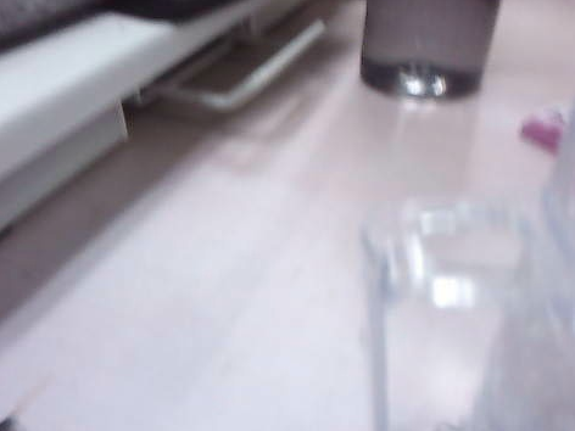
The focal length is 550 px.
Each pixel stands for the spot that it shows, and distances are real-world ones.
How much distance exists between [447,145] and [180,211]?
5.23 inches

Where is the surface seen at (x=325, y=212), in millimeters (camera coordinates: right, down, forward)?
(16, -1, 224)

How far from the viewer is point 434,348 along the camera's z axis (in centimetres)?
16.9

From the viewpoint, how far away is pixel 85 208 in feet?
0.731

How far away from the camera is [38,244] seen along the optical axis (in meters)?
0.205

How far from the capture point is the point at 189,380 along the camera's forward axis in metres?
0.158

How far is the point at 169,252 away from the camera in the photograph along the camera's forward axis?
0.202m

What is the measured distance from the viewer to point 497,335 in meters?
0.174

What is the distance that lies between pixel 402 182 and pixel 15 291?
15.8cm

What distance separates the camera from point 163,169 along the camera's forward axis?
0.810 feet

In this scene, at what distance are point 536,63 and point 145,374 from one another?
31.0cm

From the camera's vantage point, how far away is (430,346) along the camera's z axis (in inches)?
6.67

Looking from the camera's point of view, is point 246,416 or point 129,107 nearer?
point 246,416

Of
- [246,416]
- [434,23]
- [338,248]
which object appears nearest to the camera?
[246,416]

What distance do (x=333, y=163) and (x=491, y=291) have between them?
0.312ft

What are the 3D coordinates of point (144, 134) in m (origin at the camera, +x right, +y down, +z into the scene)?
(-0.070, -0.040, 0.272)

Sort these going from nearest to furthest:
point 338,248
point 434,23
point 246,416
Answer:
point 246,416 < point 338,248 < point 434,23

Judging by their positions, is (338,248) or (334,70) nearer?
(338,248)

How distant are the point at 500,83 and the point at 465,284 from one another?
0.182 meters

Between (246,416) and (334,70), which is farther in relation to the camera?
(334,70)

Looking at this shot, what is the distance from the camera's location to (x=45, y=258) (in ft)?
0.652

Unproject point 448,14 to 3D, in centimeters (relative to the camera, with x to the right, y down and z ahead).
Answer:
(8.1, -10.1, 28.0)

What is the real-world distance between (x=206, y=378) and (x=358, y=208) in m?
0.099
